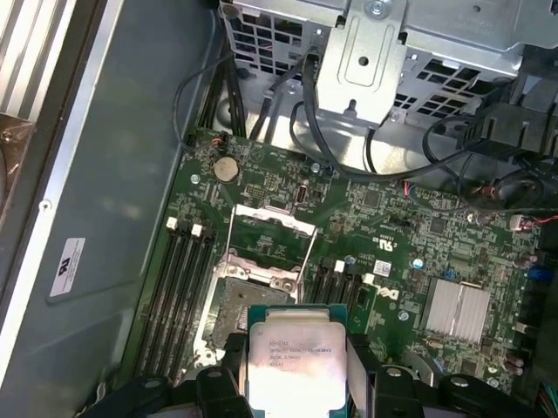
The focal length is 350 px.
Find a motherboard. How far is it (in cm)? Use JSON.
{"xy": [429, 282], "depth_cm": 28.1}
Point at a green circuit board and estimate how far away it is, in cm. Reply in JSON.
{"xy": [375, 230], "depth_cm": 28.5}
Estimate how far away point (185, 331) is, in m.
0.278
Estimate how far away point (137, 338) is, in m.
0.280
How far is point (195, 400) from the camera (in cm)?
10.3
